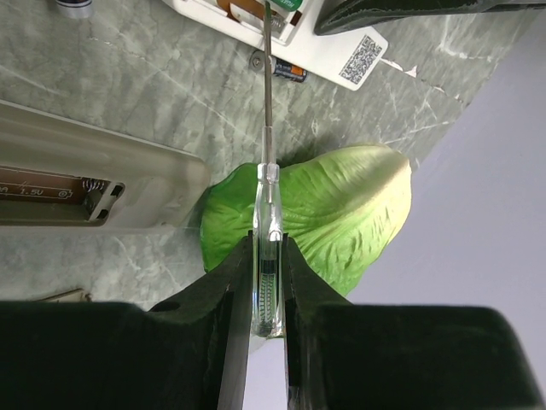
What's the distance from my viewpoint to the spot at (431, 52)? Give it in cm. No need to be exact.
31 centimeters

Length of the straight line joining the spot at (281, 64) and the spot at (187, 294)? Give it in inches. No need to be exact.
5 inches

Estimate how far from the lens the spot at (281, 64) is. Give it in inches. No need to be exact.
7 inches

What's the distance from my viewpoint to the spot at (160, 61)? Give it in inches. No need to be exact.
5 inches

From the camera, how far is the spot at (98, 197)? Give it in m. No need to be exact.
0.14 meters

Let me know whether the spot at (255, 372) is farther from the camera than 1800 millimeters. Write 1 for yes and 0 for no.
0

